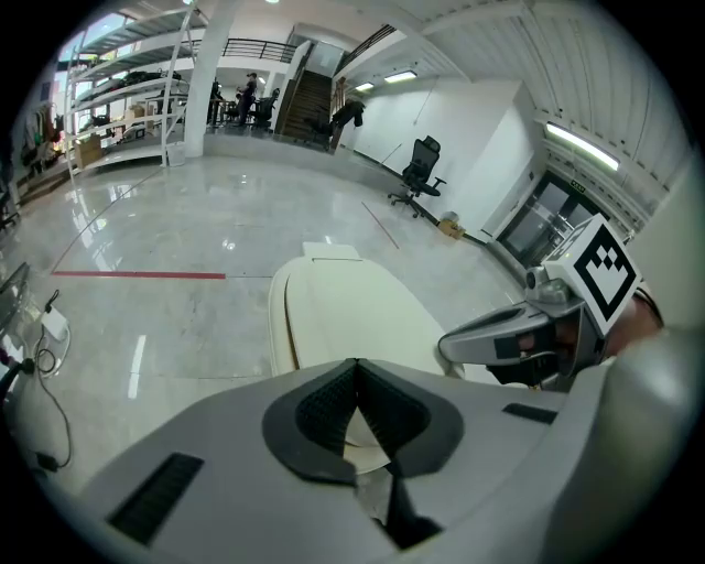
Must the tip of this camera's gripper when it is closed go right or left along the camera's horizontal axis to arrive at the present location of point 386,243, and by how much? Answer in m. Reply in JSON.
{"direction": "right", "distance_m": 0.252}

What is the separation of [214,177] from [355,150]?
5125mm

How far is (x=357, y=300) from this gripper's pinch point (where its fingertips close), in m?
0.07

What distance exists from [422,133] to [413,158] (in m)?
1.25

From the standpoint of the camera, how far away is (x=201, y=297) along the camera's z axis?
1.603 feet

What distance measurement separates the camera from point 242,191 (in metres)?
1.10

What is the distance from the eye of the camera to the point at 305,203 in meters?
1.30

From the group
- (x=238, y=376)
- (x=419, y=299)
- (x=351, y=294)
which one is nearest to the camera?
(x=351, y=294)

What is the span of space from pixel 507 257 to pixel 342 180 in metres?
4.10

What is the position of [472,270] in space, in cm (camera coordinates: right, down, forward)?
(143.5, -12.6, 176.7)

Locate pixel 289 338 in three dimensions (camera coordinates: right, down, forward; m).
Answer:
(-0.054, 0.049, 0.130)

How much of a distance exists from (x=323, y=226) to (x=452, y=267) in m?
1.31

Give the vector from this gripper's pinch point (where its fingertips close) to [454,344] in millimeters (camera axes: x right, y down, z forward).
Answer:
(83, 4, 22)

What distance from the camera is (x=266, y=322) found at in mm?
545

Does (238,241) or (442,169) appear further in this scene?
(442,169)

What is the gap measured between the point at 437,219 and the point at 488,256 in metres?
1.61

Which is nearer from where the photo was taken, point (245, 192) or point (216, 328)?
point (216, 328)

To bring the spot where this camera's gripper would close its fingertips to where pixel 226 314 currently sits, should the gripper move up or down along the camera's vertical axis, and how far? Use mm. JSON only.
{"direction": "down", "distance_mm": 66}

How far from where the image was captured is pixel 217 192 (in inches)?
38.58

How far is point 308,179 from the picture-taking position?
182.7 cm

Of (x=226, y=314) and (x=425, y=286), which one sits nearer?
(x=226, y=314)

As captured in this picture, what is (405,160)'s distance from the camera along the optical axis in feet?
9.76

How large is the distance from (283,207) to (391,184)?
2333 mm

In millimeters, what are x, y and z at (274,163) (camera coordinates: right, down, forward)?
(-1100, -1644, 1918)

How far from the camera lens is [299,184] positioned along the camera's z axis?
62.05 inches

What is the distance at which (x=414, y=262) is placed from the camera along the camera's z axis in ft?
4.15

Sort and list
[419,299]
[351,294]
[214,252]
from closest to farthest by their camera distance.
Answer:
[351,294] → [214,252] → [419,299]
